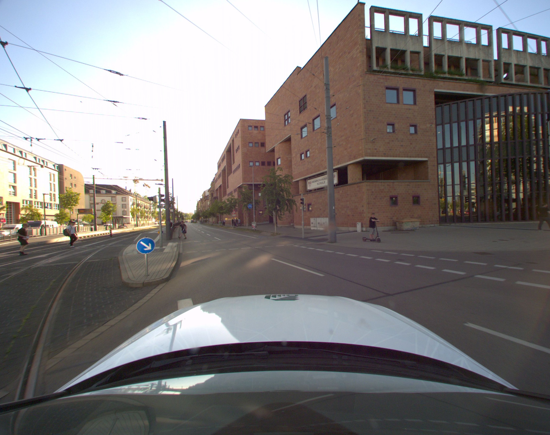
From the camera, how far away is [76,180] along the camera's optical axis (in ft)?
226

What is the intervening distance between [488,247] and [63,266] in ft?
58.9

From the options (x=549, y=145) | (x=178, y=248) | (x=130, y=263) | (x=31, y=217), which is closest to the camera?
(x=130, y=263)

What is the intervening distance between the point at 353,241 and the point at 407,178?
513 inches

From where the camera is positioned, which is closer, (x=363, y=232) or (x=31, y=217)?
(x=363, y=232)

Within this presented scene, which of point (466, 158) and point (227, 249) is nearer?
point (227, 249)

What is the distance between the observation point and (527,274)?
5239 mm

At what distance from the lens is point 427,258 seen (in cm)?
768

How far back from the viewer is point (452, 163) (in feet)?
64.5

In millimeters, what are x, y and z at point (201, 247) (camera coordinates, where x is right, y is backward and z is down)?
(-5024, -13277, 1979)

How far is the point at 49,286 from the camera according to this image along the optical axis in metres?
5.55

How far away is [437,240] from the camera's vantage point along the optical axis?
11.8 meters

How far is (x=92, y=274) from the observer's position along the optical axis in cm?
679

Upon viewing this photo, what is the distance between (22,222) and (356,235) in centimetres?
6167

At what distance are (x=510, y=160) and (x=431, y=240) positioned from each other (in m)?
15.1

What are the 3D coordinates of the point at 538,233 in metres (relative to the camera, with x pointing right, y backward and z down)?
(16.28, -12.93, 1.04)

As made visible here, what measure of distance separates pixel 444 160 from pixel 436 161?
115 cm

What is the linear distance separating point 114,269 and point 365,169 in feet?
73.2

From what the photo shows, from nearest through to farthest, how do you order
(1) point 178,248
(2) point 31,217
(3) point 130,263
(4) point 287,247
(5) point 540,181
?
(3) point 130,263
(4) point 287,247
(1) point 178,248
(5) point 540,181
(2) point 31,217

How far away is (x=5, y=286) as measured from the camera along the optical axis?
228 inches

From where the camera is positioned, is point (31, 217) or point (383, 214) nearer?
point (383, 214)

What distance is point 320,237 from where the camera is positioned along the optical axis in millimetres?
16983

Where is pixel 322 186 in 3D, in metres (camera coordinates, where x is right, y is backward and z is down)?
(5.03, -23.57, -3.38)
